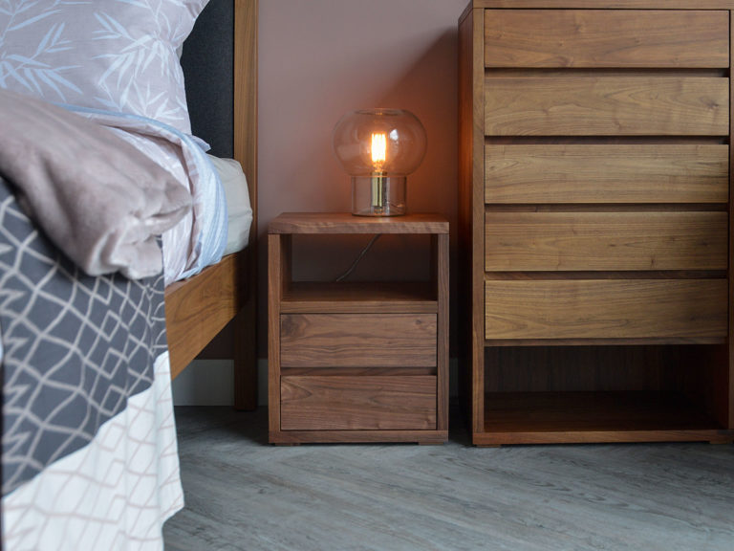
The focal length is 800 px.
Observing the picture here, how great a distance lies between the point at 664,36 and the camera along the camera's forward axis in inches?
71.9

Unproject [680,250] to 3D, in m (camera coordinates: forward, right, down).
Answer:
(1.87, 0.74, -0.06)

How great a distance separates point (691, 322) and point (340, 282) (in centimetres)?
94

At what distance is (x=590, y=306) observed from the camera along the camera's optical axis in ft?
6.18

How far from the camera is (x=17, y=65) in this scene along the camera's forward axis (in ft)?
5.34

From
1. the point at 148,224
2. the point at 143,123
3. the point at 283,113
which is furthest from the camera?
the point at 283,113

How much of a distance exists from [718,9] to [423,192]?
894 millimetres

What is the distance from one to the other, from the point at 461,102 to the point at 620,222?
0.61 m

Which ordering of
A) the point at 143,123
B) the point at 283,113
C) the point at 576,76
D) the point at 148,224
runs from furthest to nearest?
the point at 283,113, the point at 576,76, the point at 143,123, the point at 148,224

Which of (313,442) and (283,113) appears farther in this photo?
(283,113)

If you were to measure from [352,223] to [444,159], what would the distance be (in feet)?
1.79

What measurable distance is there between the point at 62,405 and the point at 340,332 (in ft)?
4.02

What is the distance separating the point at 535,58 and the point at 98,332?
1.34 m

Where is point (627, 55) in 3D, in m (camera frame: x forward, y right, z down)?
(1.83, 0.60, -0.50)

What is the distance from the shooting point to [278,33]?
229 cm

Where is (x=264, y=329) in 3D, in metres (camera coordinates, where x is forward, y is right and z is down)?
(2.36, -0.30, 0.16)

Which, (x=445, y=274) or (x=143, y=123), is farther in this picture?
(x=445, y=274)

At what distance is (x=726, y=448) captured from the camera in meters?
1.89

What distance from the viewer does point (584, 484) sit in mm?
1672

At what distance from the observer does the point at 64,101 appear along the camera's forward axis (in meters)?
1.62

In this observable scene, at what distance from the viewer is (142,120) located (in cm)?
146

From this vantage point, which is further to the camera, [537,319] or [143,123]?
[537,319]

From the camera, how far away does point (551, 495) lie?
5.31 feet
